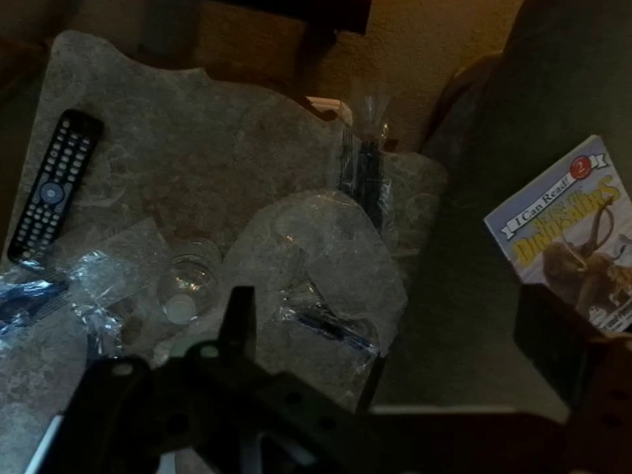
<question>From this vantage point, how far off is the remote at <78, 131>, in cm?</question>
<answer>58.5 centimetres.</answer>
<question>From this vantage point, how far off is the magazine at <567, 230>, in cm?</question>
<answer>54.7 centimetres.</answer>
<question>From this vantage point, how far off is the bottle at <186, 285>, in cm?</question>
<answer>49.5 centimetres.</answer>
